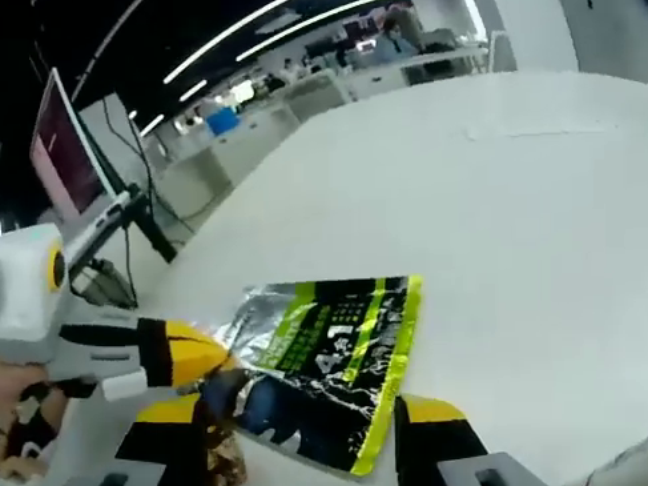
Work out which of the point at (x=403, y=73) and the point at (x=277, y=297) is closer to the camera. The point at (x=277, y=297).
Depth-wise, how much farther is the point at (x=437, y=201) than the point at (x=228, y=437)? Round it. 11 cm.
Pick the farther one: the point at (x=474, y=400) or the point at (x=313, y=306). The point at (x=313, y=306).
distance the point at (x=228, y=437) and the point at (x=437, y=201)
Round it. 24 cm.
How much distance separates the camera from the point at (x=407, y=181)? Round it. 29 cm.
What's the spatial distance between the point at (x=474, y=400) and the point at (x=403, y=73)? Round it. 228 cm.
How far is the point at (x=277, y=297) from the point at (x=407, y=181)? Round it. 18 cm.
